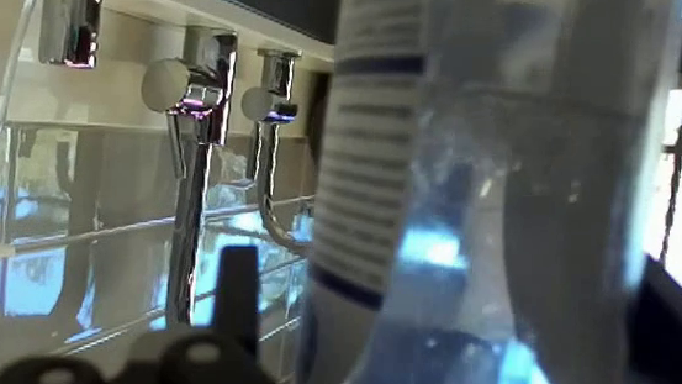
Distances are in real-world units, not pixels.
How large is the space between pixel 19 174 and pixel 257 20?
27.2cm

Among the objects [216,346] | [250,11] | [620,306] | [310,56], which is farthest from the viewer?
[310,56]

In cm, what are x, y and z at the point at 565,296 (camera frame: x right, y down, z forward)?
(3.3, 1.6, 13.9)

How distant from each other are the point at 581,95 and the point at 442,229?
0.028 meters

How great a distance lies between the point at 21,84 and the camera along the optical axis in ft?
2.209

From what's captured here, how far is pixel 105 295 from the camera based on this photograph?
85.9 cm

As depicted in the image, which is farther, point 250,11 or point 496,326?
point 250,11

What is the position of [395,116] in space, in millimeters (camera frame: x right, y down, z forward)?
(8, -11, 136)

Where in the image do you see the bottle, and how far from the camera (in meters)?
[516,8], 0.132 meters

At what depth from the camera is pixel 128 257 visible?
0.894 m

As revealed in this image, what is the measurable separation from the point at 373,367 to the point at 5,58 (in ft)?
1.538

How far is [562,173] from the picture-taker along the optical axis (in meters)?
0.136

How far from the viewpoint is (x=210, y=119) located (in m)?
0.859

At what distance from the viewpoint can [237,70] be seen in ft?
3.312

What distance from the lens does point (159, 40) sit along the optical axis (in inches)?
33.77

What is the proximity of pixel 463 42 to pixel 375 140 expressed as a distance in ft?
0.063

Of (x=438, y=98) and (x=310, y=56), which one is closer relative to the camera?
(x=438, y=98)

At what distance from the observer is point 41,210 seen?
0.733 meters
